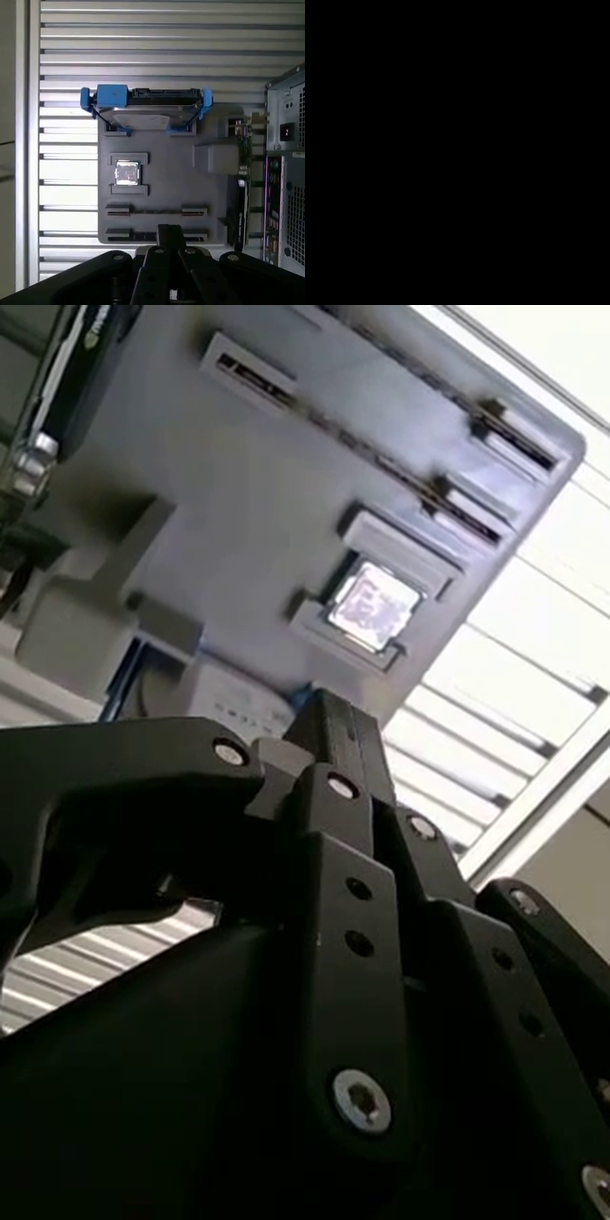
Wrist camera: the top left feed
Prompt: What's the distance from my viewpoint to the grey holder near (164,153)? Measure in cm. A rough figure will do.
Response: 37cm

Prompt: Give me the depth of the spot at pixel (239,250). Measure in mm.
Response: 306mm

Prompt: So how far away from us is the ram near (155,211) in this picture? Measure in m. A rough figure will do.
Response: 0.37m

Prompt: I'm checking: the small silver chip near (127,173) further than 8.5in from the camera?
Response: yep

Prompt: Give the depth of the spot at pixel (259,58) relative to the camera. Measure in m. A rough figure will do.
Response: 0.38m

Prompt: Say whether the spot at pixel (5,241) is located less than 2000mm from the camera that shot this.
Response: yep

